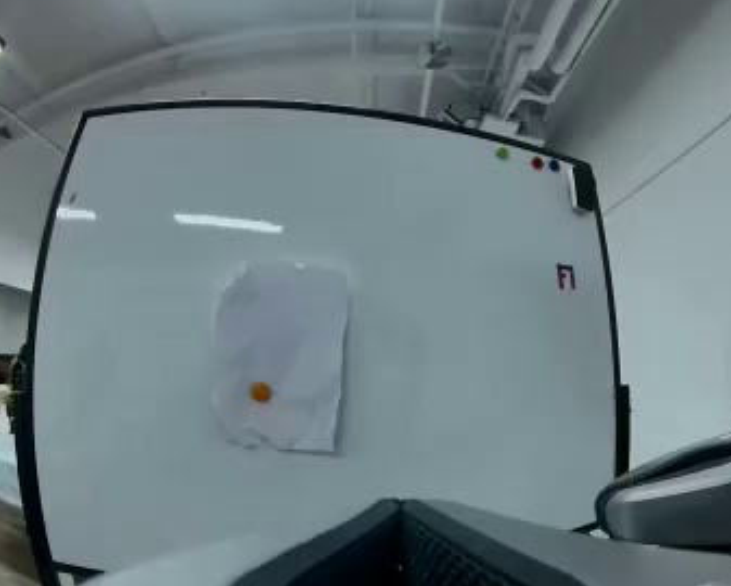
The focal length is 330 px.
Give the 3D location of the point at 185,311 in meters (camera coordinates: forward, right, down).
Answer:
(0.520, -0.301, 0.024)

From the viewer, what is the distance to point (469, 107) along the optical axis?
229.6 centimetres

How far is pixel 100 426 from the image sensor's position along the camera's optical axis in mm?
451

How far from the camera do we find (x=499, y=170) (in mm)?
700

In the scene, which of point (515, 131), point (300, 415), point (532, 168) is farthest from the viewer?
point (515, 131)

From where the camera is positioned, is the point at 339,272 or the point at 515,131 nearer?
the point at 339,272

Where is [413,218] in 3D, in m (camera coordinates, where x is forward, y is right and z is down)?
(0.629, 0.090, -0.146)

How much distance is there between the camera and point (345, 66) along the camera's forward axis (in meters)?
2.190

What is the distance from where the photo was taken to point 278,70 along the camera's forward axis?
220.0cm

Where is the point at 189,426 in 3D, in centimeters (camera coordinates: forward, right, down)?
(47.4, -28.9, 20.7)

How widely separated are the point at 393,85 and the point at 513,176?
2065mm

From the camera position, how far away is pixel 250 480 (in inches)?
18.35

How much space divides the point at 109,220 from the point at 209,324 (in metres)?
0.290

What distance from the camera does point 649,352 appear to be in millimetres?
1310

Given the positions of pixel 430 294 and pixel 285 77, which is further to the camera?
pixel 285 77

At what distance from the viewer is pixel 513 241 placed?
0.656m

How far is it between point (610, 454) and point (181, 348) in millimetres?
910

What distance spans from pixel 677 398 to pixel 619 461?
1.039 metres

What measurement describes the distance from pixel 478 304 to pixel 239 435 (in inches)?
19.01

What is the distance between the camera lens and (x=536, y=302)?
2.062ft

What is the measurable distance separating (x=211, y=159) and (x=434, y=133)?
461 millimetres

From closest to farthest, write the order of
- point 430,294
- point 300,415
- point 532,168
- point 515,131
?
point 300,415, point 430,294, point 532,168, point 515,131

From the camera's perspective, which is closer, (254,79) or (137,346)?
(137,346)
